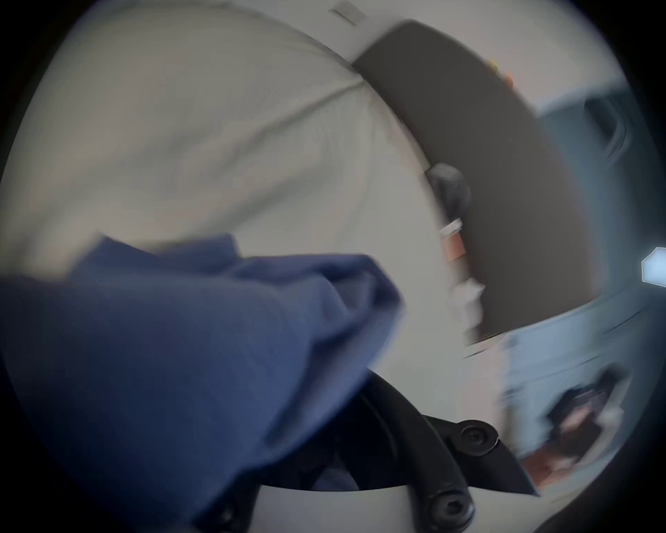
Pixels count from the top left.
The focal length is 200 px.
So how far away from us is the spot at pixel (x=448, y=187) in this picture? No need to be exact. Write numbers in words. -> Thirty-eight centimetres.
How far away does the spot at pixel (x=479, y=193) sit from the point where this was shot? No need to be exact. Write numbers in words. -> Forty-three centimetres.
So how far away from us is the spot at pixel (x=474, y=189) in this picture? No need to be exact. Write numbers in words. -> Forty-four centimetres.
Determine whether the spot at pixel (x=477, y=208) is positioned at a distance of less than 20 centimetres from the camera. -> No.
